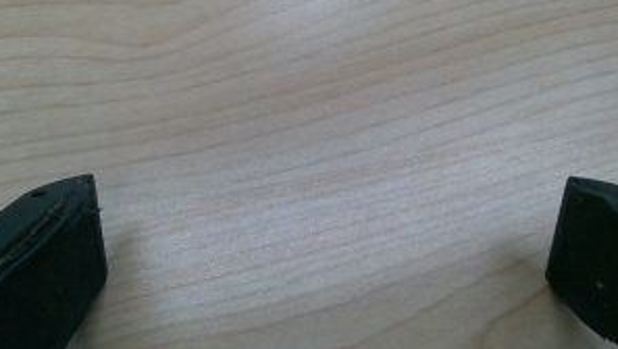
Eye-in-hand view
How far is pixel (211, 291) away from pixel (369, 306)? Measure in cm. Round it. Number only.

3

How far is pixel (138, 275) away from pixel (535, 32)? Measure in cm. Round it. Number only.

12

How far is pixel (556, 117) away from pixel (130, 104)? Measure in cm. Round it. Number only.

11

Compare the depth of pixel (148, 266) and pixel (556, 117); which is closer to the camera?

pixel (148, 266)

is pixel (369, 306) more distant from the lens than pixel (535, 32)
Answer yes or no.

no

the camera and pixel (211, 291) more than 3.9 cm apart? Answer yes or no.

yes

does pixel (138, 275) exceed 23 cm in distance from the camera
Answer yes or no.

no

How far off is pixel (130, 104) from whoever took this picture? Measure in cm. Round it. Number only.

11

